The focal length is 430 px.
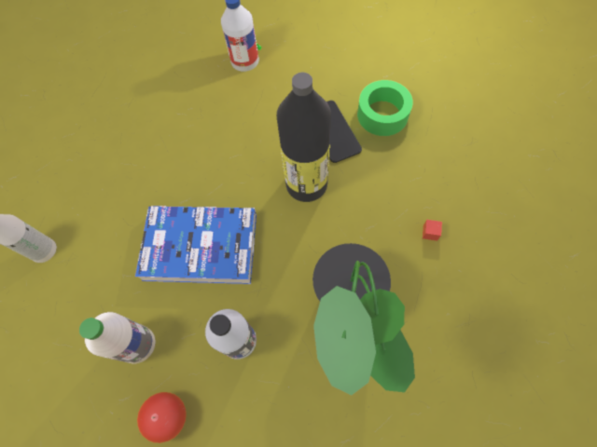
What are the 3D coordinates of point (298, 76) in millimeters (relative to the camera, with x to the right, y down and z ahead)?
(-1, -212, 623)

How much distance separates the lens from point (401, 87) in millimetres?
935

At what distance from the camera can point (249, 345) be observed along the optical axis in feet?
2.397

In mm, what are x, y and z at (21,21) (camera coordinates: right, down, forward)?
(-720, -525, 1124)

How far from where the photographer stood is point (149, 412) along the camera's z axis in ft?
2.231

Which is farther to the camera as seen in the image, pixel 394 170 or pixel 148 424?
pixel 394 170

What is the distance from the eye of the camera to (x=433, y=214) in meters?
0.867

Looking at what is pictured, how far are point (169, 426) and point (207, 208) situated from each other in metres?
0.393

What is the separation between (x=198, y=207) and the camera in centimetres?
85.9

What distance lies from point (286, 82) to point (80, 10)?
601mm

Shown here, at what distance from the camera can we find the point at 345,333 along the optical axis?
40.1 centimetres

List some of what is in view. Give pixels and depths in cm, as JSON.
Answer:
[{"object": "bottle", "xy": [118, 338], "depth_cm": 66.0}, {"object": "book", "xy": [198, 245], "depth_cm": 82.6}]

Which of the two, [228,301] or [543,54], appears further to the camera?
[543,54]

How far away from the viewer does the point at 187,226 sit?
2.764 ft

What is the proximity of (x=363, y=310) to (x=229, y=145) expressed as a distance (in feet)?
2.101

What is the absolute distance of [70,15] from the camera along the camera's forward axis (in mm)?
1126

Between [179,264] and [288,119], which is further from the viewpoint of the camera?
[179,264]

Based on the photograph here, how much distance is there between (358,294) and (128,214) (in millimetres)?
509
